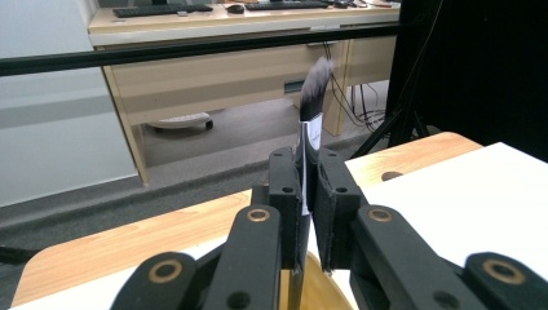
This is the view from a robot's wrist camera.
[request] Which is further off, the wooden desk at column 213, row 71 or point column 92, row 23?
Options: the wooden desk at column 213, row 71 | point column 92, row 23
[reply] the wooden desk at column 213, row 71
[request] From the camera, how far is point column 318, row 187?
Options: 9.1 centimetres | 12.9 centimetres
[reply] 9.1 centimetres
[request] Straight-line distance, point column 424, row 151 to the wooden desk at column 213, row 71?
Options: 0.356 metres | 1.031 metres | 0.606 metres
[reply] 1.031 metres
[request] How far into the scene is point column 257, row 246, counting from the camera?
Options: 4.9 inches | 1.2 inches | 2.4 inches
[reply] 2.4 inches
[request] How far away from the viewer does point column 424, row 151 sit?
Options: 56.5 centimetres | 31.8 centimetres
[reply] 56.5 centimetres
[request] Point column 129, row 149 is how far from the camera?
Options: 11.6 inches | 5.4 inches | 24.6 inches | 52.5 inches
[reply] 52.5 inches
